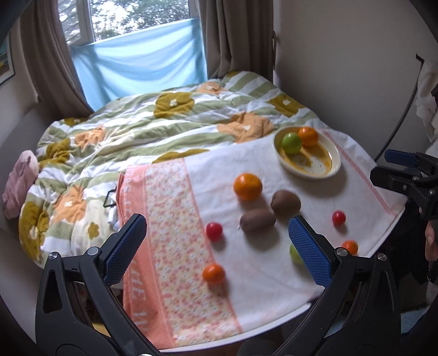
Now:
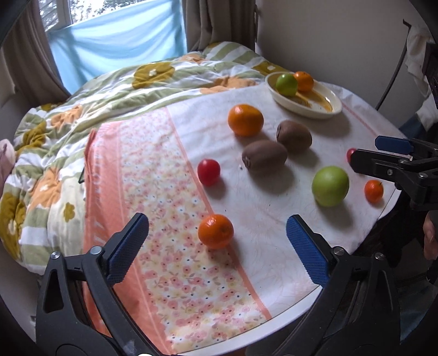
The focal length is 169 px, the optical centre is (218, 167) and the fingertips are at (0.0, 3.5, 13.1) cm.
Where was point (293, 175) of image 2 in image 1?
[278, 235]
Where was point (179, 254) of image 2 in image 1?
[189, 285]
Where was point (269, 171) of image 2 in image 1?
[258, 234]
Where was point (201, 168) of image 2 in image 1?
[208, 229]
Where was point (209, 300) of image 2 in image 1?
[204, 315]
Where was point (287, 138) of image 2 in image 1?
[278, 207]
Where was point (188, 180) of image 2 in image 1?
[199, 234]
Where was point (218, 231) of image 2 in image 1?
[215, 274]
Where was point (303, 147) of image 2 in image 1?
[292, 212]
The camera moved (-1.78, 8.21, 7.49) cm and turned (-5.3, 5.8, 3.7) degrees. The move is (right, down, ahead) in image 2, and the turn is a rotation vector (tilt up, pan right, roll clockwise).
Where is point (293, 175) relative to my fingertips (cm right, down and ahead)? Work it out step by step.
Match in image 1: (278, 235)
Lens distortion: too large to triangulate
Depth ≈ 22.5 cm
Right of the camera ≈ 10.7 cm
Down from the camera ≈ 1.1 cm
Offset = (right, down, depth) − fingertips = (10.7, 1.1, 22.5) − (0.0, 3.5, 13.1) = (10.7, -2.4, 9.4) cm
Between the fingers? no
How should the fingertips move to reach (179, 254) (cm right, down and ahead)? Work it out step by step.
Match in image 1: (189, 285)
Lens distortion: too large to triangulate
Depth ≈ 16.4 cm
Right of the camera ≈ -4.2 cm
Down from the camera ≈ 9.6 cm
Offset = (right, down, depth) − fingertips = (-4.2, 9.6, 16.4) − (0.0, 3.5, 13.1) = (-4.2, 6.1, 3.3) cm
Between the fingers? no
